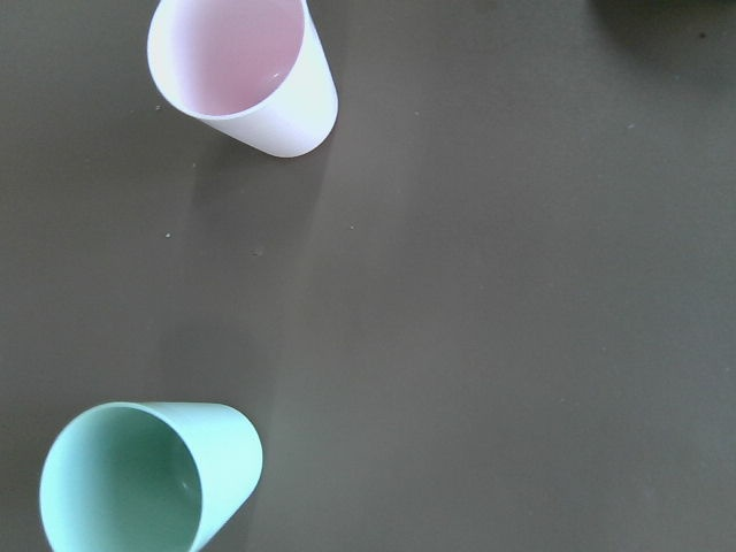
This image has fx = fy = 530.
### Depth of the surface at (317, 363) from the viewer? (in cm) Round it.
29 cm

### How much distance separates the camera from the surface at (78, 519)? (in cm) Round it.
23 cm

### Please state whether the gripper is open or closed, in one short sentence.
The state of the gripper cannot be determined, as no fingers or jaws are clearly visible.

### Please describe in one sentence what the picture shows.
The picture shows a pale pink cup and a pale green cup on a plain, dark greyish-brown surface, with a dark shape at the upper right edge.

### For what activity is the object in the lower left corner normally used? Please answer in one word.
Drinking

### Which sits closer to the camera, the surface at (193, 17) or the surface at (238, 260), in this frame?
the surface at (193, 17)

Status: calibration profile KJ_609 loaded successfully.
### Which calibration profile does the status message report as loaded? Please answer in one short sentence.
The loaded calibration profile is KJ_609.

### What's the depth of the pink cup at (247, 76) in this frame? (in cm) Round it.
30 cm

